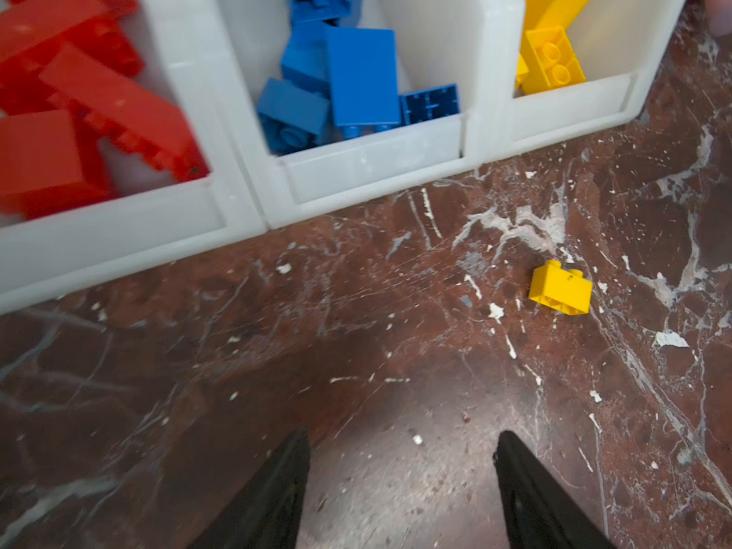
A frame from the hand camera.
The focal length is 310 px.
Q1. To aim at the blue brick at (x=359, y=48), where should the TCP go, across and up or down in cm?
A1. left by 1.8 and up by 11.0

Q2. How far to the left or right of where the gripper is pointing is the small yellow lego at (x=561, y=288) in cm?
A2. right by 9.8

